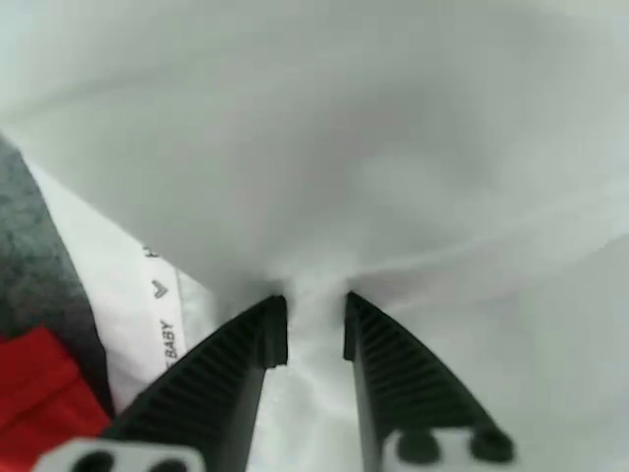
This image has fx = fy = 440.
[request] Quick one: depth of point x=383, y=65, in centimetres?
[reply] Somewhere near 9.9 centimetres.
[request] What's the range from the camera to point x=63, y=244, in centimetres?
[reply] 11.5 centimetres or so.
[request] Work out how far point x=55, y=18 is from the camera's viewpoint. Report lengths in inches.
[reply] Its depth is about 3.7 inches.
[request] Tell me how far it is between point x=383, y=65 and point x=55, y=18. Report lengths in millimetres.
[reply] About 70 millimetres.
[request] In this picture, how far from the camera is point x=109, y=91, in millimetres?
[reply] Roughly 99 millimetres from the viewpoint.
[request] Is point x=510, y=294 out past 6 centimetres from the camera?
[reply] yes
